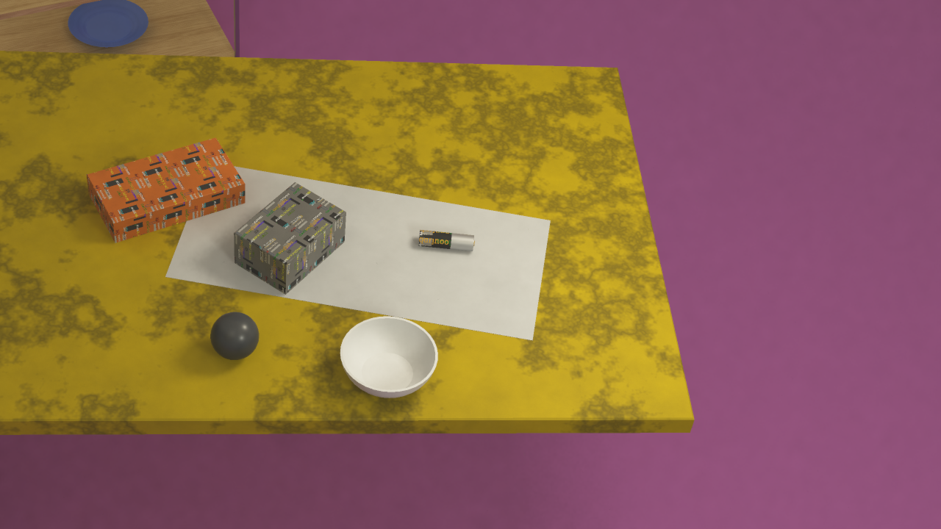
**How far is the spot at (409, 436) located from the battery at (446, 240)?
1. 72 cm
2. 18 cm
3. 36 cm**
1

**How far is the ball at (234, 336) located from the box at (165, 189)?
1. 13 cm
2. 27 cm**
2

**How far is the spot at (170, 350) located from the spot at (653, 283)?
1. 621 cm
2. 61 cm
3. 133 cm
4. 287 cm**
2

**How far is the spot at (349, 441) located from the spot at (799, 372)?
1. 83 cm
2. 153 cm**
1

